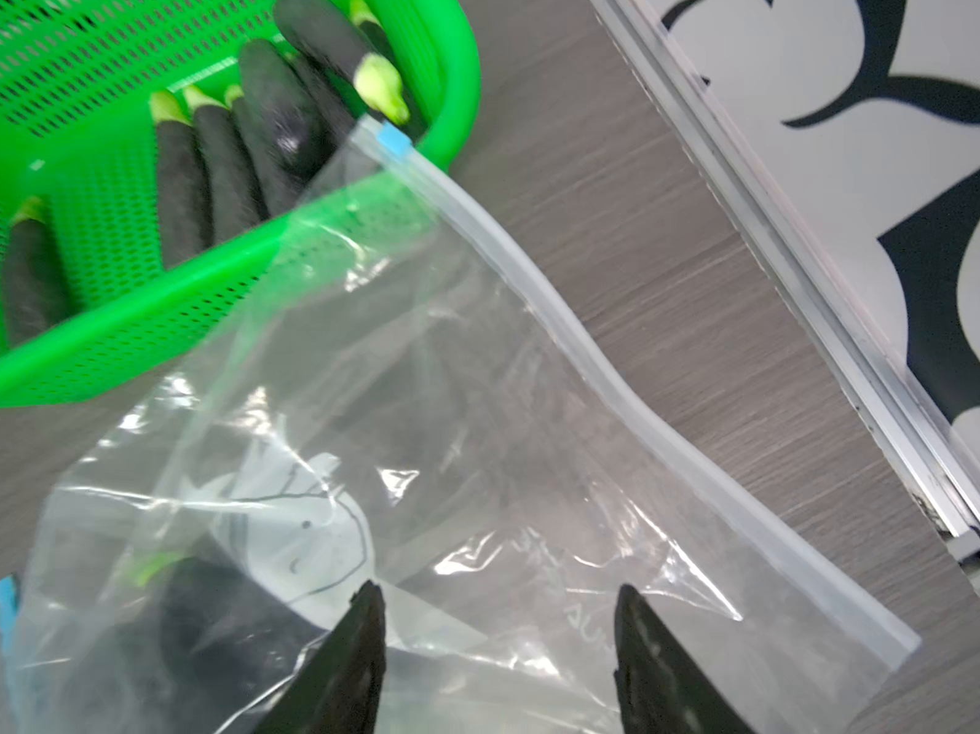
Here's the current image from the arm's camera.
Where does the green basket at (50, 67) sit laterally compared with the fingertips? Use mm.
left 312
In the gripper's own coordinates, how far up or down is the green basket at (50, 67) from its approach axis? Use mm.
up 135
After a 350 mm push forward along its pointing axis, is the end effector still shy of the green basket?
No.
